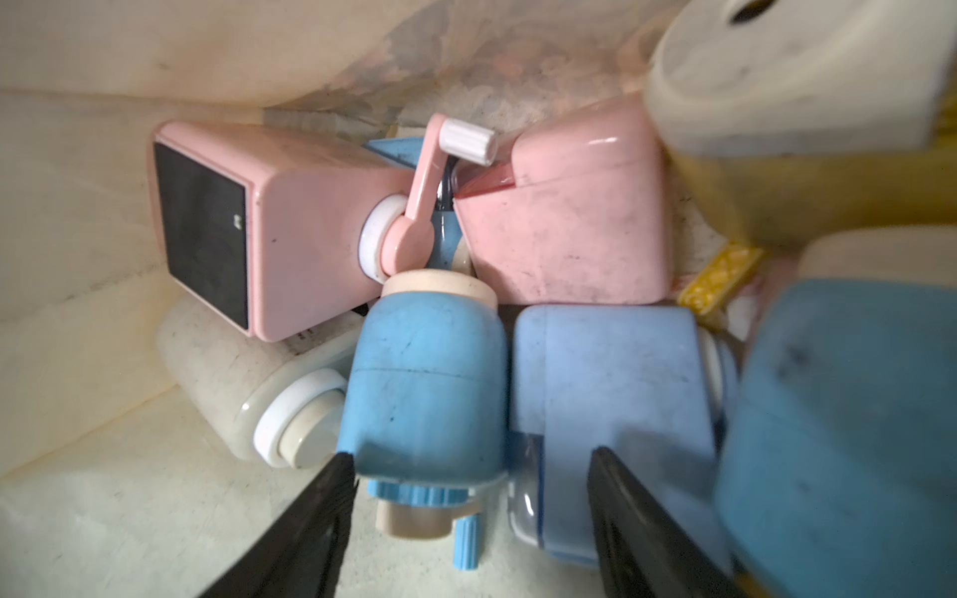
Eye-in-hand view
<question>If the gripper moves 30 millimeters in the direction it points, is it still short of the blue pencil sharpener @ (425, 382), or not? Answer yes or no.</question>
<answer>No.</answer>
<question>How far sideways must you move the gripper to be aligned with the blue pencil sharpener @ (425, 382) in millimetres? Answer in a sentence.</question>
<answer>The horizontal offset in the image from the tool tip to the blue pencil sharpener @ (425, 382) is 14 millimeters to the left.</answer>
